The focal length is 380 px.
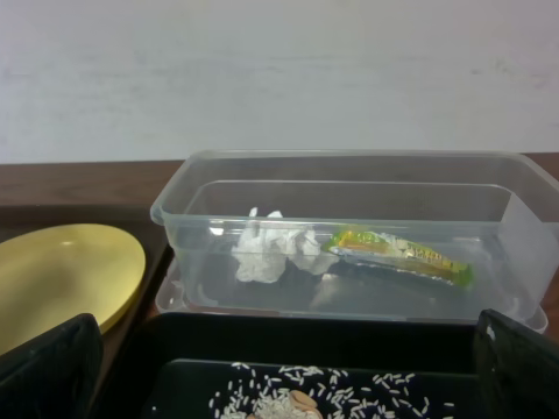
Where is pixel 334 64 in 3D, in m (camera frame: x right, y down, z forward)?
(0.080, -0.208, 0.540)

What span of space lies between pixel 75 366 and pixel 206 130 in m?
0.539

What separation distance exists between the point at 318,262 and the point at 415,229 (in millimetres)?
75

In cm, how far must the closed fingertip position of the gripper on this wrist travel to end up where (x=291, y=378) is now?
19.4

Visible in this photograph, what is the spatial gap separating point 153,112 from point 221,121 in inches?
4.21

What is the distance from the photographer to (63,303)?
0.337 metres

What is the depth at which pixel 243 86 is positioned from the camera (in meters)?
0.560

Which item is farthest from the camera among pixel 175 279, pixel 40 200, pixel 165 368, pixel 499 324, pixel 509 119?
pixel 509 119

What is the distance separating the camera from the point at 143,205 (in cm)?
48.1

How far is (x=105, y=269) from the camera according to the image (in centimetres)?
37.5

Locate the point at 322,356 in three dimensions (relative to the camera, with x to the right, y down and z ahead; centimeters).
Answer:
(3.1, 10.7, 27.5)

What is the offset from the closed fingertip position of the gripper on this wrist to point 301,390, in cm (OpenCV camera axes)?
(1.5, 9.1, 16.6)

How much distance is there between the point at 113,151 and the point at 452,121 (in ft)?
1.774

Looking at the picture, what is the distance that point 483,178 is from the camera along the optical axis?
0.361 m

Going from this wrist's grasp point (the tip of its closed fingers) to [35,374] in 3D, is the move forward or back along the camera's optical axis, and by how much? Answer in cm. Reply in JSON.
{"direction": "back", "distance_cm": 2.2}

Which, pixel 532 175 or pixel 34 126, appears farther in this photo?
pixel 34 126

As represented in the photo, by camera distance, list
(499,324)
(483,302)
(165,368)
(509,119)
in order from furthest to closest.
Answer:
(509,119) > (483,302) > (165,368) > (499,324)

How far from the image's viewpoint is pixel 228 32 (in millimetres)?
523

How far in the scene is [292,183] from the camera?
15.11 inches

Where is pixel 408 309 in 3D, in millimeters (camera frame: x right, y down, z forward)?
(105, 82, 309)

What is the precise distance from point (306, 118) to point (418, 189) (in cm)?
25.6

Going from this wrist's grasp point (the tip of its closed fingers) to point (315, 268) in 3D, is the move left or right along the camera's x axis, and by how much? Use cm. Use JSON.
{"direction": "right", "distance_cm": 2.8}

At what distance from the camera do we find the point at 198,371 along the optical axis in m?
0.276

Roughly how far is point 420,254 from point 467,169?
124mm

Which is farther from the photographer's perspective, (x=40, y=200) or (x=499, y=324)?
(x=40, y=200)

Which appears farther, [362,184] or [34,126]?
[34,126]

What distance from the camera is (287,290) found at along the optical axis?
311 millimetres
